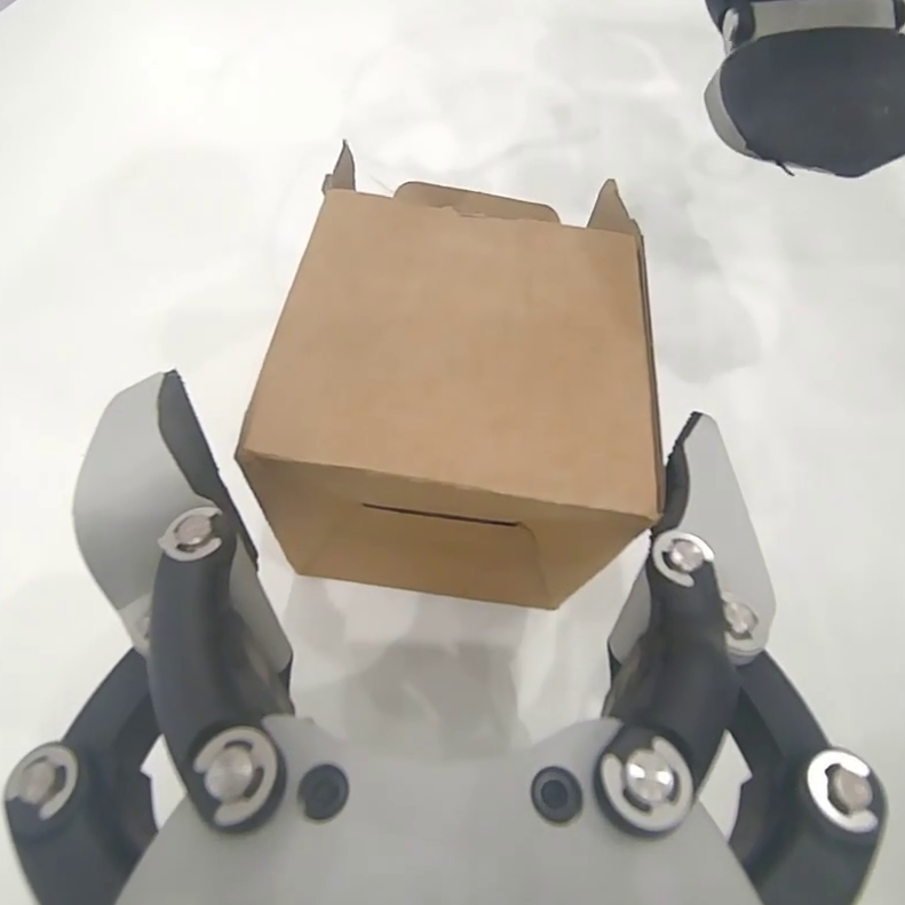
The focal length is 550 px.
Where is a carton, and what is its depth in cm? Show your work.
Pixel: (466, 368)
Endpoints: (262, 367), (657, 402)
Apparent size = sqrt((657 - 262)^2 + (402 - 367)^2) = 397 px
True size ≈ 8.2 cm
Distance from the camera = focal length * true size / apparent size = 550 * 8.2 / 397 = 11.4 cm
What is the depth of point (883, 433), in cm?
21.8
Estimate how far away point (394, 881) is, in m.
0.050
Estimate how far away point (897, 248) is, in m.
0.285
